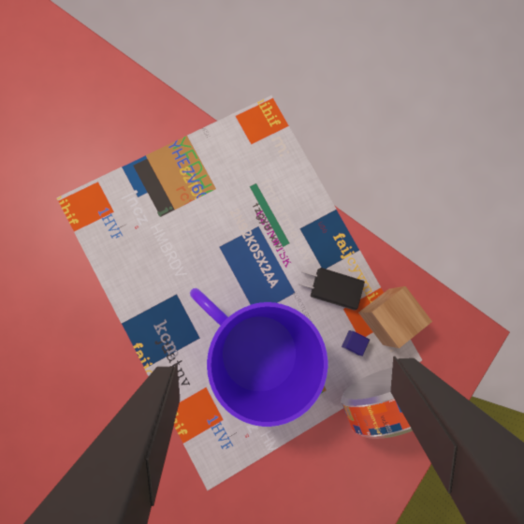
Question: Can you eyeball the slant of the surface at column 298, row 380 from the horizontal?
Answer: about 84 degrees

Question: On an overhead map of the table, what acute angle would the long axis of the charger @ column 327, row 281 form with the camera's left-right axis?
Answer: about 16 degrees

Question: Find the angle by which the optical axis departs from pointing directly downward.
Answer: about 9 degrees

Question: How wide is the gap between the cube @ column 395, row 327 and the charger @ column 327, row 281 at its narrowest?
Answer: about 0.6 centimetres

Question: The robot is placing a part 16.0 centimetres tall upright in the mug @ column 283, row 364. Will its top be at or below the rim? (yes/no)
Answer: no

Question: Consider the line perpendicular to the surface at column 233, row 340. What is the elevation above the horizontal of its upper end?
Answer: about 89 degrees

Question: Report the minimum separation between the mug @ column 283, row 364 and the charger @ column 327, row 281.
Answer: about 3.5 centimetres

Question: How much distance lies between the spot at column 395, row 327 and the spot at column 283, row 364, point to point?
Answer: about 11.4 centimetres

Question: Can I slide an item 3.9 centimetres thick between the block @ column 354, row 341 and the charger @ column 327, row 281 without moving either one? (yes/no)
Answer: no

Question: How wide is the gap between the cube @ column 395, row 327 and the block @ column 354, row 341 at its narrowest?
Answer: about 1.1 centimetres

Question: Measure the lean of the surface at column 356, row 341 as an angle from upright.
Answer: about 89 degrees

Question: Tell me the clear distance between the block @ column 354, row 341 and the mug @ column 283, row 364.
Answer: about 4.2 centimetres

